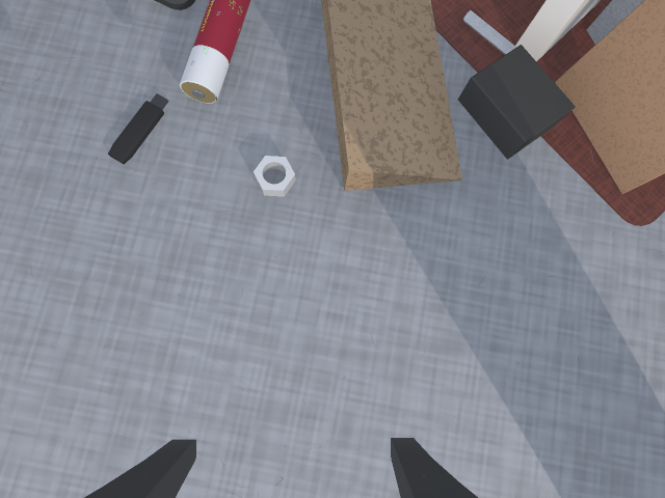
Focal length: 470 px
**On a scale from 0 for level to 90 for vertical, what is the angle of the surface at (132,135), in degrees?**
1°

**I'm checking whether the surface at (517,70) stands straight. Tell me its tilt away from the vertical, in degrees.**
90°

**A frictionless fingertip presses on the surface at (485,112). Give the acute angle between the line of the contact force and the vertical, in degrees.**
90°

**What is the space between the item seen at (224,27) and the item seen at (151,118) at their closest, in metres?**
0.01 m

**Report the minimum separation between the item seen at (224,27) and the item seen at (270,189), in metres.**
0.04 m

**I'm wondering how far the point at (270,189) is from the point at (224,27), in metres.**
0.09 m

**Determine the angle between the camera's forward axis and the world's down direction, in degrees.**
13°

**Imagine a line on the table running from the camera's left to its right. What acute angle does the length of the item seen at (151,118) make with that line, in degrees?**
60°

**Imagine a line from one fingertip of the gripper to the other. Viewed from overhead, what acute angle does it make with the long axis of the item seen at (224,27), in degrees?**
76°

